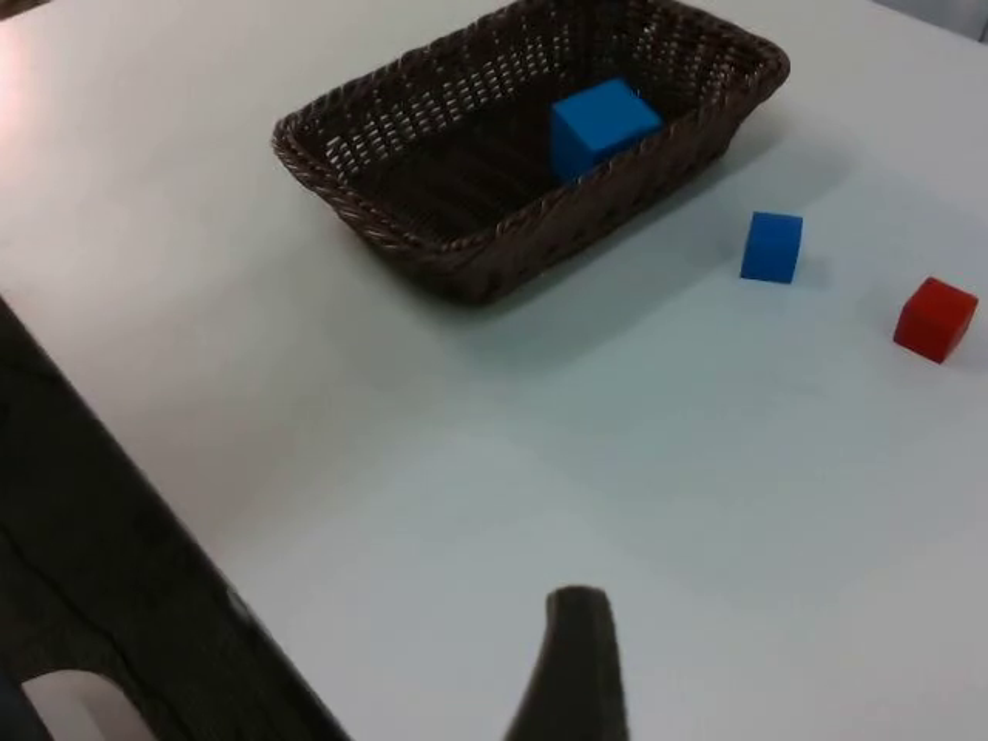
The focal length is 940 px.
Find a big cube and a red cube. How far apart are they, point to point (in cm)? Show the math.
Big cube: at (602, 125), depth ≈ 56.3 cm
Red cube: at (937, 320), depth ≈ 49.6 cm
Offset across the image ≈ 20.6 cm
Depth offset = 56.3 - 49.6 = 6.7 cm
Straight-line distance = sqrt(offset across the image^2 + depth offset^2) = sqrt(20.6^2 + 6.7^2) = 21.7 cm
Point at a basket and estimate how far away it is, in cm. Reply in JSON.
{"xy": [405, 233], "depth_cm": 50.1}
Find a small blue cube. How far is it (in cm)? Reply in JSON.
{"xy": [769, 247], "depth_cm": 54.4}
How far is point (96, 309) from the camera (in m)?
0.58
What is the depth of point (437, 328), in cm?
55.1
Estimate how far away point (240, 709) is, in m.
1.20
